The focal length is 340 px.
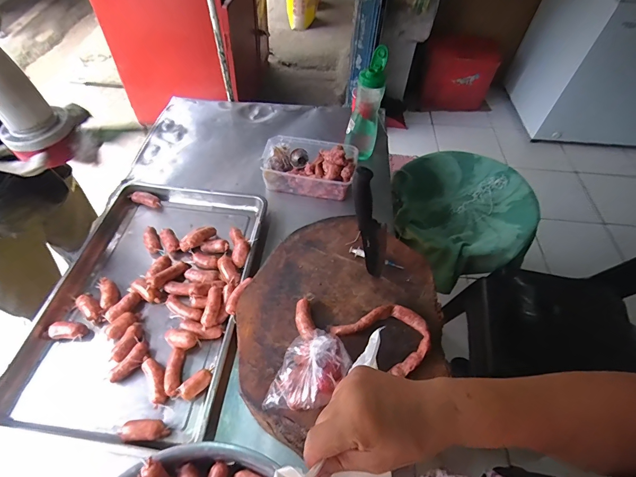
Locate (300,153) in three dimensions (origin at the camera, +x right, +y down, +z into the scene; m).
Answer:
(-0.048, -0.230, 0.937)

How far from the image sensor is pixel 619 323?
0.876 meters

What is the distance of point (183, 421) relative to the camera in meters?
0.619

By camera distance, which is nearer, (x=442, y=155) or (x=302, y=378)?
(x=302, y=378)

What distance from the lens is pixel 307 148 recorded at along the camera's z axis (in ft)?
3.165

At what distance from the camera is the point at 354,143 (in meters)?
1.000

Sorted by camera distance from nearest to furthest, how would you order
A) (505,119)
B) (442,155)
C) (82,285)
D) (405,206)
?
(82,285) → (405,206) → (442,155) → (505,119)

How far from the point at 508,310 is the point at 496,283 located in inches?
2.99

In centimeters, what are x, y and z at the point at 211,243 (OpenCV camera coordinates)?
(-25.2, 1.1, 81.6)

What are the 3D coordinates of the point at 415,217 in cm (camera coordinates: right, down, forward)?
(31.2, -6.7, 110.6)

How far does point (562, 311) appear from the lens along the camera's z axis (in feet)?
2.912

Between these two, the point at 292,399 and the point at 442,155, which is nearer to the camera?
the point at 292,399

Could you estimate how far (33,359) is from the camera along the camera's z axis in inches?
26.09

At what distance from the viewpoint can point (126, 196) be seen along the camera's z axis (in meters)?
0.882

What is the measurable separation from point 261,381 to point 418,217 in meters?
0.757

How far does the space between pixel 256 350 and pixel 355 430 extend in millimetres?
368

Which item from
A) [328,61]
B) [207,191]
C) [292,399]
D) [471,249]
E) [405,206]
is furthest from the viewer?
[328,61]

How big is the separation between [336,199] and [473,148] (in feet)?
5.943

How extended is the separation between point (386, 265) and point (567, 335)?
0.546 metres

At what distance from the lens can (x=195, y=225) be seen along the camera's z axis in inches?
35.09

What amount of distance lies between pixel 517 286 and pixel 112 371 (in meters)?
0.969

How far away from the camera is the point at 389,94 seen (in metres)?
2.317

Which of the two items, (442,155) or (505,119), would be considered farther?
(505,119)
